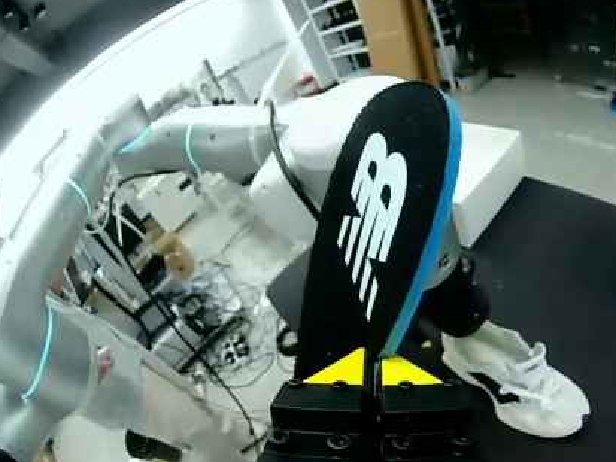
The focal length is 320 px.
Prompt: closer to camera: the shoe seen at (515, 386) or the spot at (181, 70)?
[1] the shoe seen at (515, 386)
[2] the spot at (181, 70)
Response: 1

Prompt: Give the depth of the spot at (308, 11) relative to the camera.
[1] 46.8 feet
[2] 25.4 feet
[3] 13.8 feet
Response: 3

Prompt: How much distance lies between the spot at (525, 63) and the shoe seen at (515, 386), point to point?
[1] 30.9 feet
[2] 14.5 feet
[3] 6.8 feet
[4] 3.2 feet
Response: 2

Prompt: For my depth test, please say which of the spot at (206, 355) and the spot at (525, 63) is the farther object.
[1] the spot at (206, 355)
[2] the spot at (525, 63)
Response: 2

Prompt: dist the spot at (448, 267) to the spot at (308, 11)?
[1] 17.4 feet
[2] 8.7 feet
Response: 1

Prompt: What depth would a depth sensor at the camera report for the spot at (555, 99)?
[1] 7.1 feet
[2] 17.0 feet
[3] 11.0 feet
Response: 1

